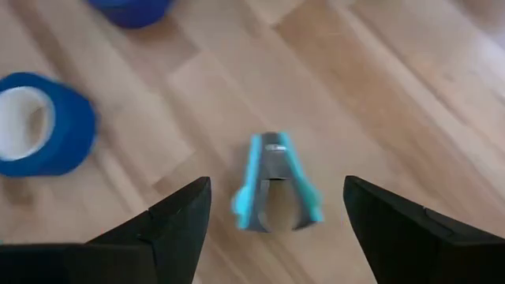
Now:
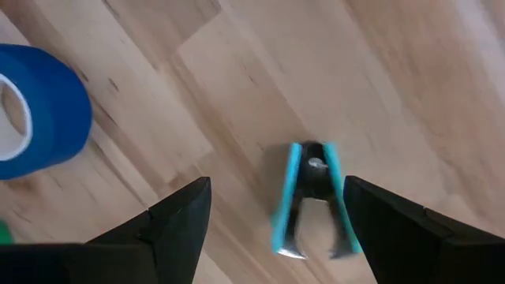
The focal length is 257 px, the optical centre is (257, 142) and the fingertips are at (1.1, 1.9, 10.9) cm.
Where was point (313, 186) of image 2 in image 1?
[273, 166]
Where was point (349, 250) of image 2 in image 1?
[308, 220]
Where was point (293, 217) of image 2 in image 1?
[257, 196]
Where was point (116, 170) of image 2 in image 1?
[109, 178]
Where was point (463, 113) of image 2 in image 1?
[386, 107]
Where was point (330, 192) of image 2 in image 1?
[289, 170]
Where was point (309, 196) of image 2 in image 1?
[271, 176]
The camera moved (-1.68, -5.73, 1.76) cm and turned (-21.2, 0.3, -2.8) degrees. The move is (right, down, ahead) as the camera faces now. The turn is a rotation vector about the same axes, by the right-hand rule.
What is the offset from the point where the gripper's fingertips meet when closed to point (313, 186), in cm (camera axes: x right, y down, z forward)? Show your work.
Same point in image 1: (273, 166)
Lens distortion: small
Without the rotation = (273, 166) rotated by (21.2, -0.3, 2.8) degrees = (273, 70)
Disparity in y = 70 - 186 = -116 px
Pixels from centre = 70 - 142 = -72 px
Depth = (focal length * move down - pixels from centre * move ahead) / disparity = (257 * (-5.73) - (-72) * 1.76) / (-116) = (-1472.61 - (-126.72)) / (-116) = -1345.89 / (-116) = 11.6 cm
Right of the camera = (x - centre x) * depth / focal length = (313 - 257) * 11.6 / 257 = 2.5 cm
Down from the camera = (y - centre y) * depth / focal length = (186 - 142) * 11.6 / 257 = 2.0 cm
Offset = (right, down, depth) - fingertips = (2.5, 2.0, 11.6) - (1.1, 1.9, 10.9) = (1.4, 0.1, 0.7) cm
Would the fingertips close on that exact spot? maybe
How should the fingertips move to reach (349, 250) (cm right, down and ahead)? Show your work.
Same point in image 1: (308, 220)
Lens distortion: small
Without the rotation = (308, 220) rotated by (21.2, -0.3, 2.8) degrees = (303, 125)
Disparity in y = 125 - 250 = -125 px
Pixels from centre = 125 - 142 = -17 px
Depth = (focal length * move down - pixels from centre * move ahead) / disparity = (257 * (-5.73) - (-17) * 1.76) / (-125) = (-1472.61 - (-29.92)) / (-125) = -1442.69 / (-125) = 11.5 cm
Right of the camera = (x - centre x) * depth / focal length = (349 - 257) * 11.5 / 257 = 4.1 cm
Down from the camera = (y - centre y) * depth / focal length = (250 - 142) * 11.5 / 257 = 4.8 cm
Offset = (right, down, depth) - fingertips = (4.1, 4.8, 11.5) - (1.1, 1.9, 10.9) = (3.0, 2.9, 0.6) cm
Would the fingertips close on that exact spot? no
